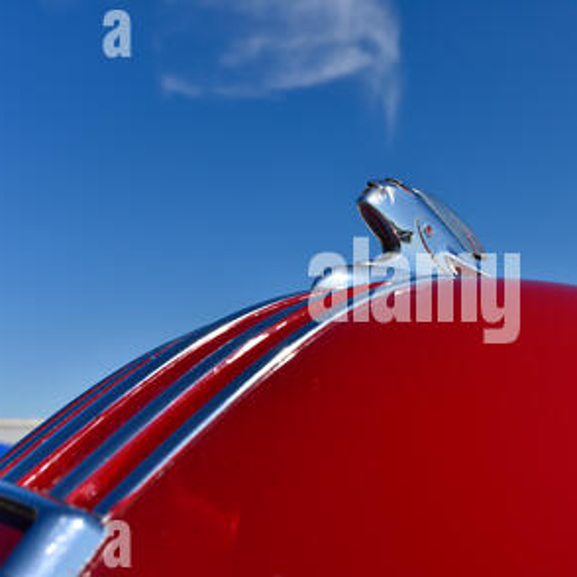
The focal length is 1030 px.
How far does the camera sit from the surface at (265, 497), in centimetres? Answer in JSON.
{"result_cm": 72.7}
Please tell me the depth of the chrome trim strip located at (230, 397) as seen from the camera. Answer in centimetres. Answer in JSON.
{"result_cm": 82.4}
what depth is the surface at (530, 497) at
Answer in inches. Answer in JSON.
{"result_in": 28.6}
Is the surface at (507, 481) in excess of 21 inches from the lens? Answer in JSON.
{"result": true}
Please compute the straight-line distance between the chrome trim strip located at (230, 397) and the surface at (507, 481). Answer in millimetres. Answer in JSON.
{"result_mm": 237}
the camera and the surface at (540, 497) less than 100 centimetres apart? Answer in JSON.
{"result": true}
